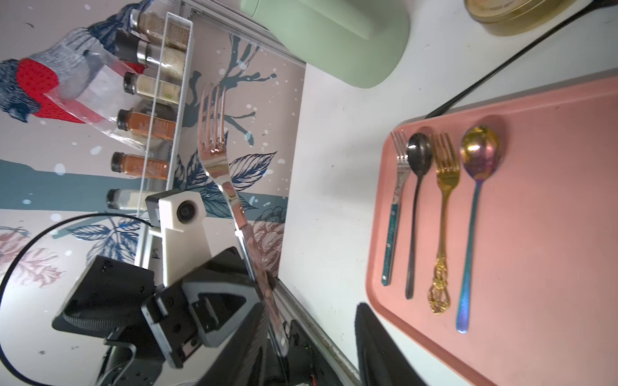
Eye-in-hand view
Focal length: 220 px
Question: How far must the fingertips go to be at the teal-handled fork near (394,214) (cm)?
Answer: Roughly 25.5 centimeters.

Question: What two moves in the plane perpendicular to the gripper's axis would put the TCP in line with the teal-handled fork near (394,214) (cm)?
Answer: 12.2 centimeters right; 8.2 centimeters down.

